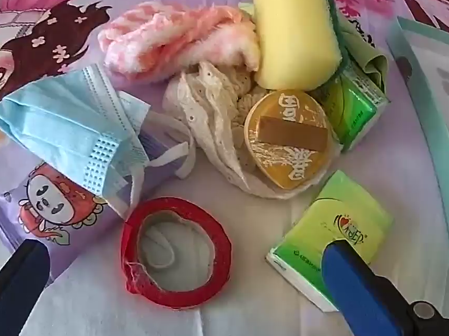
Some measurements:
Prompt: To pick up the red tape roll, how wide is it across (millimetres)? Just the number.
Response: 53

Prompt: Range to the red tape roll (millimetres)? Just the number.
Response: 140

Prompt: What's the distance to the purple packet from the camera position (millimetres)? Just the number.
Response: 147

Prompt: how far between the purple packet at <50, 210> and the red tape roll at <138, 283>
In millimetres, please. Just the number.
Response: 55

